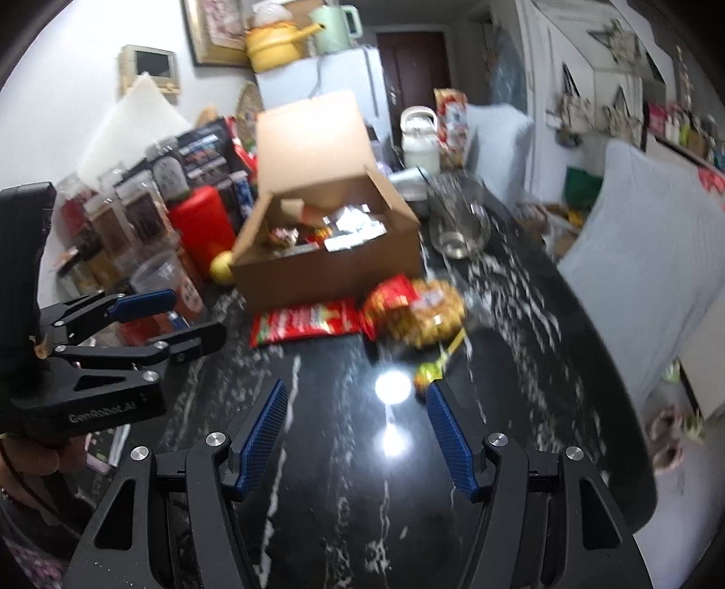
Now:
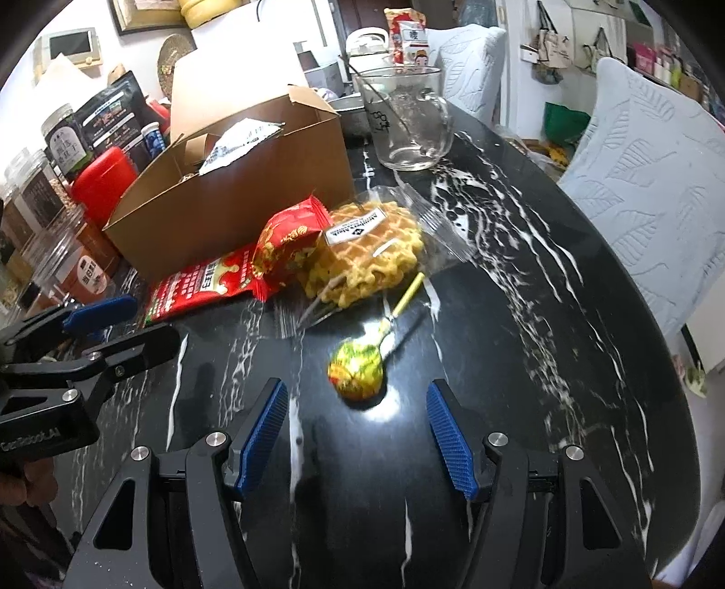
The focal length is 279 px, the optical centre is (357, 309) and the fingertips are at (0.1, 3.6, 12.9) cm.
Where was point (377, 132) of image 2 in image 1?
[432, 220]
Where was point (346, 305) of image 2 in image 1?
[421, 347]
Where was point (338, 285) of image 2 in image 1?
[416, 335]
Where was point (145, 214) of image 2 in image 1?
[270, 265]
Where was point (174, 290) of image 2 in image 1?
[285, 322]
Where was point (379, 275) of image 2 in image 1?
[440, 331]
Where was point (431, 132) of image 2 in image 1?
[472, 229]
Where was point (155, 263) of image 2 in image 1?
[263, 300]
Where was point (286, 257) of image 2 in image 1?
[390, 316]
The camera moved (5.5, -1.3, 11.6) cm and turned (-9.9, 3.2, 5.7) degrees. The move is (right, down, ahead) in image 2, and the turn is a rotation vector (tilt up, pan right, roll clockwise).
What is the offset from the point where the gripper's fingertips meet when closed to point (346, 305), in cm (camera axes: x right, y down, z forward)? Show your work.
In image 1: (421, 347)
Lens distortion: small
Corrected for the turn = (421, 347) rotated by (9.9, -3.2, -5.7) degrees = (405, 293)
Shift in x = 405 - 346 = 59 px
Pixels from centre = 405 - 357 = 48 px
Depth = (focal length × move right - pixels from centre × move ahead) / shift = (279 × 5.5 - 48 × 11.6) / 59 = (1534.5 - 556.8) / 59 = 977.7 / 59 = 16.6 cm
Right of the camera = (x - centre x) × depth / focal length = (346 - 357) × 16.6 / 279 = -0.7 cm
Down from the camera = (y - centre y) × depth / focal length = (305 - 309) × 16.6 / 279 = -0.2 cm
From the fingertips = (right, down, depth) - fingertips = (-0.7, -0.2, 16.6) - (0.1, 3.6, 12.9) = (-0.8, -3.8, 3.7) cm
Between the fingers? no
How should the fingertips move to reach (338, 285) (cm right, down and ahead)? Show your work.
In image 1: (416, 335)
Lens distortion: small
Corrected for the turn = (416, 335) rotated by (9.9, -3.2, -5.7) degrees = (400, 282)
Shift in x = 400 - 338 = 62 px
Pixels from centre = 400 - 357 = 43 px
Depth = (focal length × move right - pixels from centre × move ahead) / shift = (279 × 5.5 - 43 × 11.6) / 62 = (1534.5 - 498.8) / 62 = 1035.7 / 62 = 16.7 cm
Right of the camera = (x - centre x) × depth / focal length = (338 - 357) × 16.7 / 279 = -1.1 cm
Down from the camera = (y - centre y) × depth / focal length = (285 - 309) × 16.7 / 279 = -1.4 cm
From the fingertips = (right, down, depth) - fingertips = (-1.1, -1.4, 16.7) - (0.1, 3.6, 12.9) = (-1.2, -5.0, 3.8) cm
Between the fingers? no
